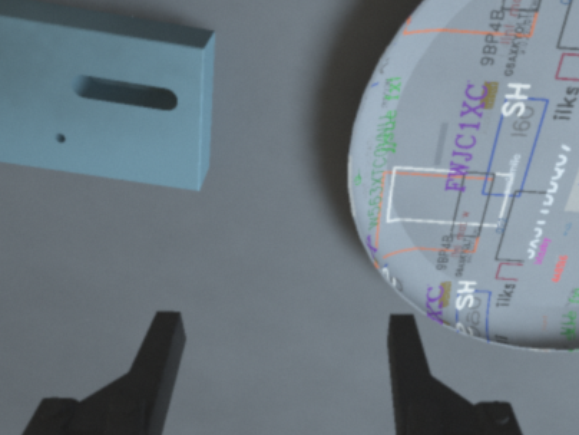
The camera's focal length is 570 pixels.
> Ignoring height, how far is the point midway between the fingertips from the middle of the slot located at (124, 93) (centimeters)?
approximately 7 cm
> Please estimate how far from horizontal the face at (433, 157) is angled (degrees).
approximately 0 degrees
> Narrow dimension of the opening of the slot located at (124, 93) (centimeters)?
approximately 1 cm
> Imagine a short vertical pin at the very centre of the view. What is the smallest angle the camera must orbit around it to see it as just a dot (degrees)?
approximately 37 degrees
